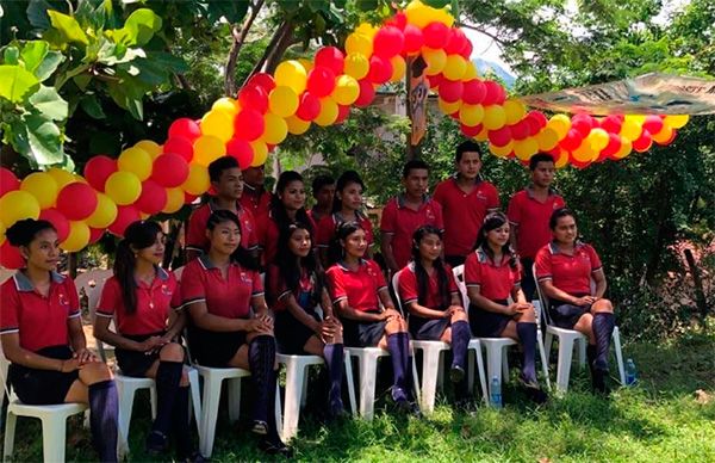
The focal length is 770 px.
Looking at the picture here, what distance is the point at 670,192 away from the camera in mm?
6379

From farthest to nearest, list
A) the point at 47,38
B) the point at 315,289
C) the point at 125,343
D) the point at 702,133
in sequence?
the point at 702,133
the point at 315,289
the point at 125,343
the point at 47,38

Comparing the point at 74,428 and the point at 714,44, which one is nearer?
the point at 74,428

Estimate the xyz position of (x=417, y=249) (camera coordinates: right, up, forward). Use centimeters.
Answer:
(35, -11, 450)

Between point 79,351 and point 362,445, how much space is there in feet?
4.61

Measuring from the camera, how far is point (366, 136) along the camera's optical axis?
7.73 m

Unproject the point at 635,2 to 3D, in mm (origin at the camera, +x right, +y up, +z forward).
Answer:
(2519, 2066, 6992)

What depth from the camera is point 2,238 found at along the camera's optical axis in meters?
3.21

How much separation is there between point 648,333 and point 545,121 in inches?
84.3

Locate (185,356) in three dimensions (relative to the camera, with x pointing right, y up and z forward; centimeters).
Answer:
(-83, -60, 371)

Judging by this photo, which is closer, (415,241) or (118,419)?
(118,419)

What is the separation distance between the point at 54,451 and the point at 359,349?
166cm

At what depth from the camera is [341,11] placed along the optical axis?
14.3 ft

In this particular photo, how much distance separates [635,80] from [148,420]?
3.76 m

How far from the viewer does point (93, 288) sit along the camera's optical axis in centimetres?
395

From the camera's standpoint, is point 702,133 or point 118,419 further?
point 702,133

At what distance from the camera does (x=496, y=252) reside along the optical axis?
463 centimetres

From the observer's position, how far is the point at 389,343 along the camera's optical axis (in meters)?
4.16

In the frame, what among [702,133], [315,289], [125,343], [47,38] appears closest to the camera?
[47,38]

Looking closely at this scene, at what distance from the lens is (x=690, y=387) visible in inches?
194

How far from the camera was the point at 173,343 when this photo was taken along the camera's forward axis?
11.6 ft

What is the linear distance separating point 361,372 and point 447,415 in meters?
0.52

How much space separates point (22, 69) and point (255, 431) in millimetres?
1867
